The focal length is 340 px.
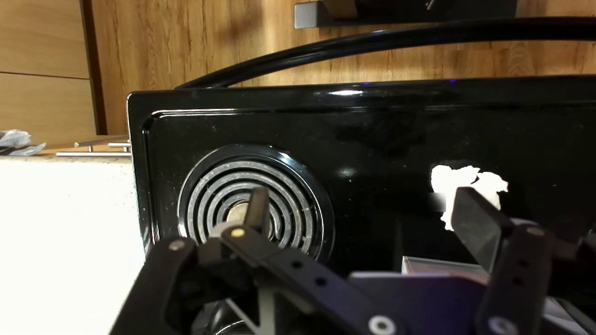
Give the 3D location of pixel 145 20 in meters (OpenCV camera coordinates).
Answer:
(-0.606, -0.579, 1.339)

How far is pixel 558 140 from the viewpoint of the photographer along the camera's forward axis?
308 mm

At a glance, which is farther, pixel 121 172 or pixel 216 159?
pixel 121 172

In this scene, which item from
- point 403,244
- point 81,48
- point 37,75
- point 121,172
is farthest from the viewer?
point 81,48

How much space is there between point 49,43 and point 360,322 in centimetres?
149.5

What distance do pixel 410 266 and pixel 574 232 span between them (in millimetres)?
153

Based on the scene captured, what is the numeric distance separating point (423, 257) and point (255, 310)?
0.962 ft

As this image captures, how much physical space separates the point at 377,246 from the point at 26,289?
2.038ft

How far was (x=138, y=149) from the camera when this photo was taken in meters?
0.39

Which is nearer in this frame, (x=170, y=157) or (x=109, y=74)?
(x=170, y=157)

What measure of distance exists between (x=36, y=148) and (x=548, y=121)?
89.3 cm

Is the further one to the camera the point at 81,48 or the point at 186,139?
the point at 81,48

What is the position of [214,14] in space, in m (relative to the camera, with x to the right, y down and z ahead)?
(-0.319, -0.575, 1.279)

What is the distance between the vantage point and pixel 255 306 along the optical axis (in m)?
0.10

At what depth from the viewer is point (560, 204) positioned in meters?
0.32

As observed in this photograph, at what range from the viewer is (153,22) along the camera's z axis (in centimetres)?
133.4

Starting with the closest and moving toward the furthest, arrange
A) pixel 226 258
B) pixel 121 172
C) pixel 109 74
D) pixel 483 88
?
pixel 226 258 < pixel 483 88 < pixel 121 172 < pixel 109 74

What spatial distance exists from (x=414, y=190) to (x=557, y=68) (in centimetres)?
109.1

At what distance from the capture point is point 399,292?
91 mm

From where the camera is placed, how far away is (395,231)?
358 mm

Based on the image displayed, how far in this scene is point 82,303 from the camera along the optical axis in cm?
57.2

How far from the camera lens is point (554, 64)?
3.605ft

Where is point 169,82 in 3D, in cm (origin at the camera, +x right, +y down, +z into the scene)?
(-51.7, -34.0, 134.9)
